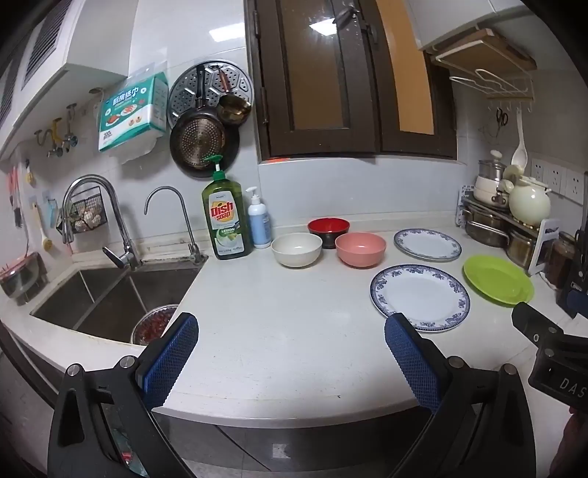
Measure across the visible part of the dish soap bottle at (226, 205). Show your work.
Actual size ≈ 10.5 cm
Edge pixels: (204, 210), (243, 203)
Apparent size = √((243 - 204)² + (210 - 203)²) = 40 px
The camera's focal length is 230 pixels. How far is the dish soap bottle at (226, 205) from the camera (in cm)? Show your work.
Distance from the camera = focal length · actual size / apparent size = 230 · 10.5 / 40 = 60.4 cm
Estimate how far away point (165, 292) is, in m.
0.675
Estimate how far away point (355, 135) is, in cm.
57.3
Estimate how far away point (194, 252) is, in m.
0.636
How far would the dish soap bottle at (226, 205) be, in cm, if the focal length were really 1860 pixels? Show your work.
Distance from the camera = focal length · actual size / apparent size = 1860 · 10.5 / 40 = 488.2 cm
